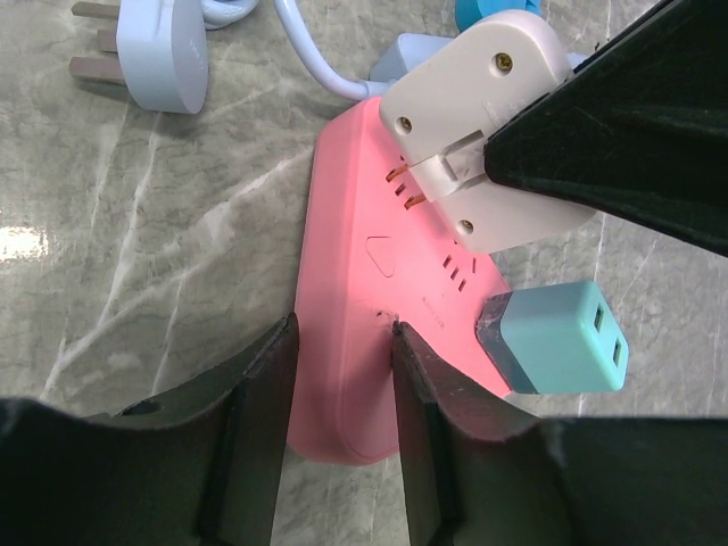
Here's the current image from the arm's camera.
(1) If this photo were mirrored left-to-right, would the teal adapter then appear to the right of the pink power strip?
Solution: No
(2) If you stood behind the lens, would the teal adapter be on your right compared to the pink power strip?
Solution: Yes
